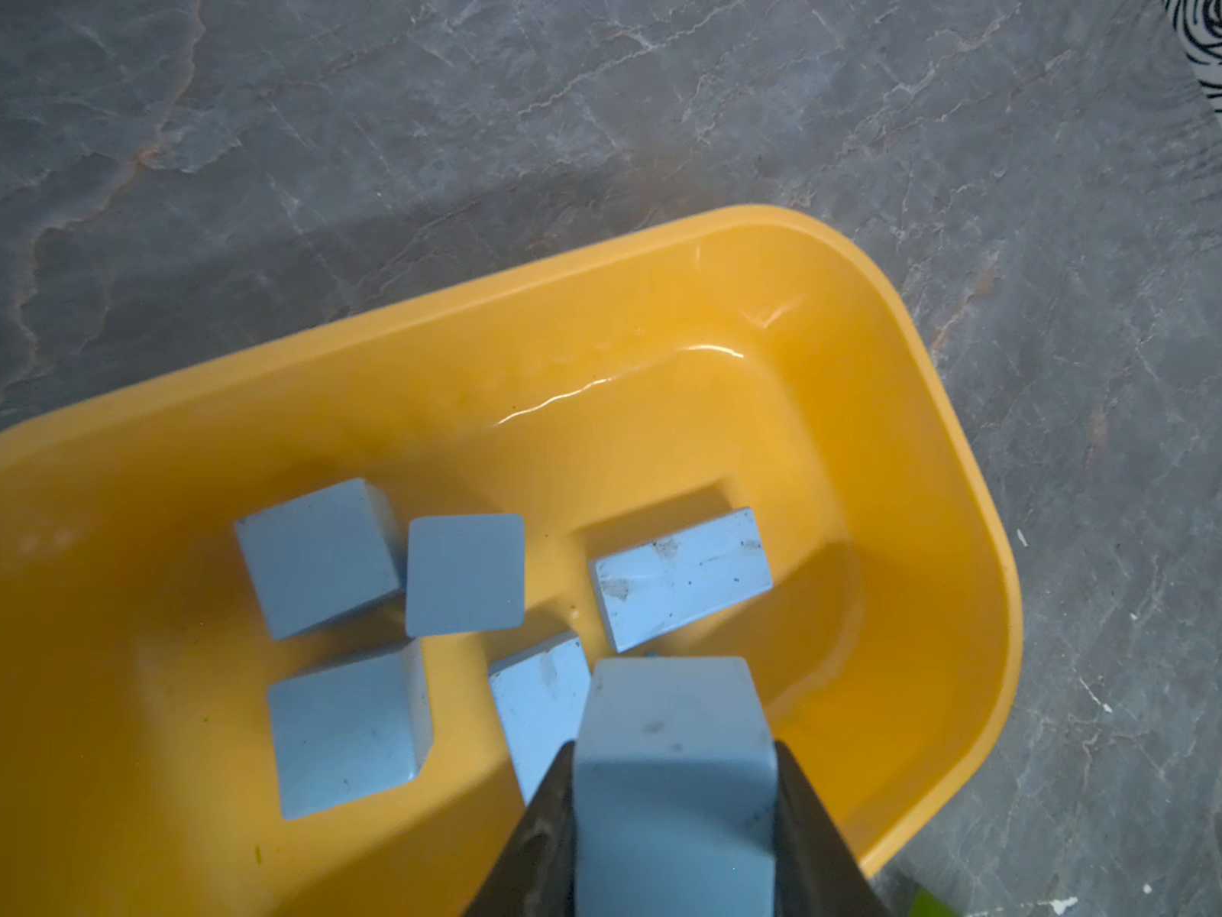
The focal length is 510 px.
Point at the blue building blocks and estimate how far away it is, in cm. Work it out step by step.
Position in the image: (680, 575)
Edges: (602, 608), (765, 551)
Size in the image = √((765 - 602)² + (608 - 551)²) = 173 px
True size ≈ 6.0 cm
Distance = focal length · true size / size in the image = 510 · 6.0 / 173 = 17.7 cm
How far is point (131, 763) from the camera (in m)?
0.13
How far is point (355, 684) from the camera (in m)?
0.13
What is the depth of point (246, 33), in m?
0.17
